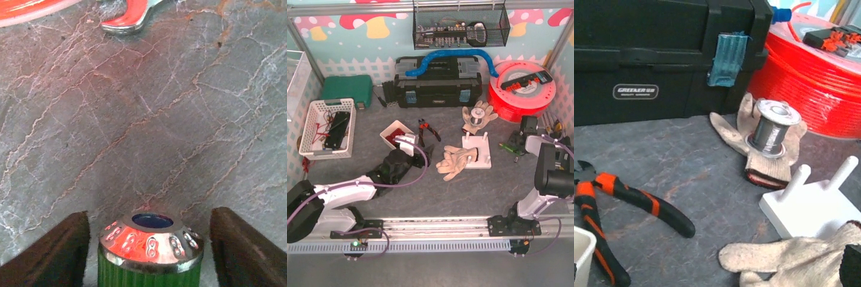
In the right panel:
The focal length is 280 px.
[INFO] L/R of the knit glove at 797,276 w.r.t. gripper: right
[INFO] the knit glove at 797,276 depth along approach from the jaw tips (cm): 12.8
